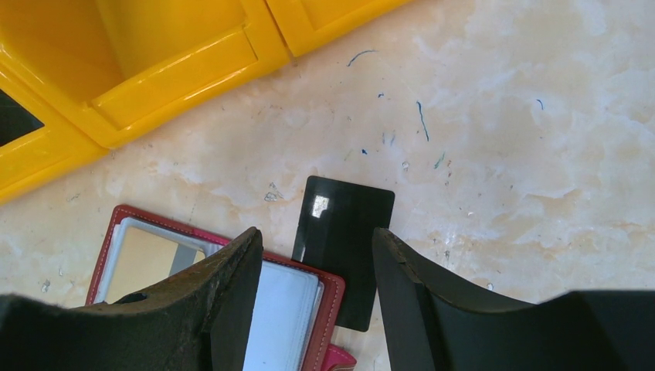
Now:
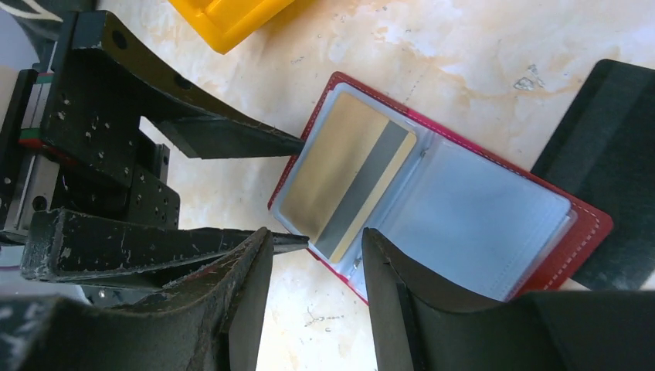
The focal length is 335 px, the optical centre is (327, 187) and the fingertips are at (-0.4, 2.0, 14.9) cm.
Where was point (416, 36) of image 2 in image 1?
[184, 168]
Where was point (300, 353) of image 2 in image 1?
out of view
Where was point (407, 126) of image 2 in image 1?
[194, 245]
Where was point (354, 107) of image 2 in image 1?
[144, 238]
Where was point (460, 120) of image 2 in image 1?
[235, 230]
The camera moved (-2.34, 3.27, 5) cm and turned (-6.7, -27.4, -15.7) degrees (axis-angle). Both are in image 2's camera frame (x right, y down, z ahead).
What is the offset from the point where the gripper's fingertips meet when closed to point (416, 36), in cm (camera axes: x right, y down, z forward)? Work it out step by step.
Same point in image 1: (184, 168)
Lens distortion: small
Without the rotation = (184, 168) rotated by (6.7, 27.4, 15.7) degrees = (364, 116)
Shift in y = 116 - 36 = 80 px
Pixels from centre = 116 - 187 = -71 px
Depth = (focal length × move down - pixels from centre × move ahead) / shift = (335 × 3.27 - (-71) × 5) / 80 = (1095.45 - (-355)) / 80 = 1450.45 / 80 = 18.1 cm
Right of the camera = (x - centre x) × depth / focal length = (416 - 327) × 18.1 / 335 = 4.8 cm
Down from the camera = (y - centre y) × depth / focal length = (36 - 187) × 18.1 / 335 = -8.2 cm
From the fingertips = (right, down, depth) - fingertips = (4.8, -8.2, 18.1) - (-0.4, 2.0, 14.9) = (5.2, -10.2, 3.2) cm
Between the fingers? no
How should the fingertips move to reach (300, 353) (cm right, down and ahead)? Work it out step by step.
Same point in image 1: out of view, so can't triangulate
Depth ≈ 22.0 cm
Right of the camera = (x - centre x) × depth / focal length = (300 - 327) × 22.0 / 335 = -1.8 cm
Down from the camera = (y - centre y) × depth / focal length = (353 - 187) × 22.0 / 335 = 10.9 cm
From the fingertips = (right, down, depth) - fingertips = (-1.8, 10.9, 22.0) - (-0.4, 2.0, 14.9) = (-1.4, 8.9, 7.1) cm
Between the fingers? no
